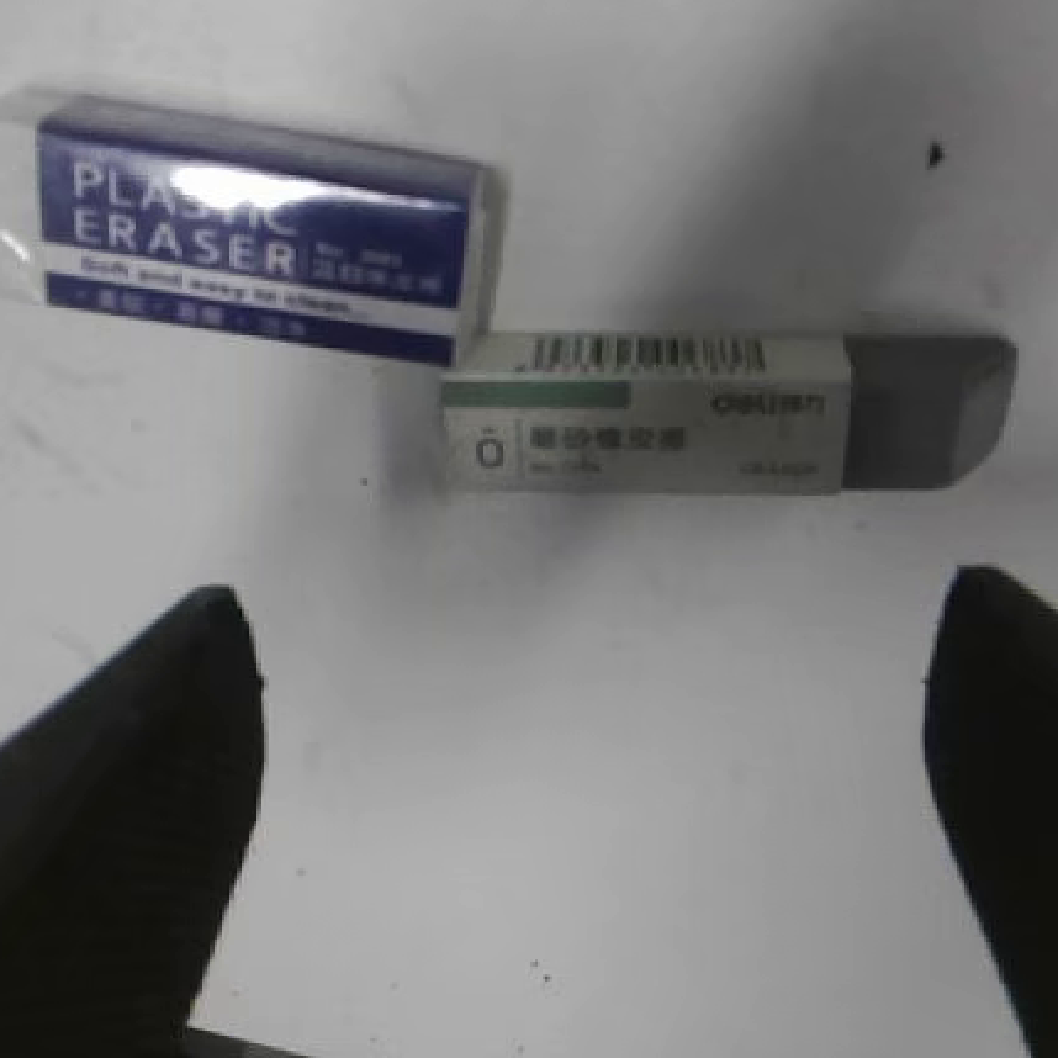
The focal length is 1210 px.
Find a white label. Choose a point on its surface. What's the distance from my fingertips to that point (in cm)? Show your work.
Where the fingertips would meet: at (597, 674), depth ≈ 12.1 cm
White label: at (728, 420), depth ≈ 13.9 cm
Ahead = object depth − fingertip depth = 13.9 − 12.1 = 1.8 cm
Right of the fingertips ≈ 1.5 cm
Down from the fingertips ≈ -2.5 cm
Distance = √(ahead² + right² + down²) = √(1.8² + 1.5² + (-2.5)²) = 3.4 cm
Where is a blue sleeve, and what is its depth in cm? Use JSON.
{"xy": [247, 228], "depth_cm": 12.6}
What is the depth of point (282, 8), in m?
0.123
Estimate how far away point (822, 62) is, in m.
0.125
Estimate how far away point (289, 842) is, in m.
0.190
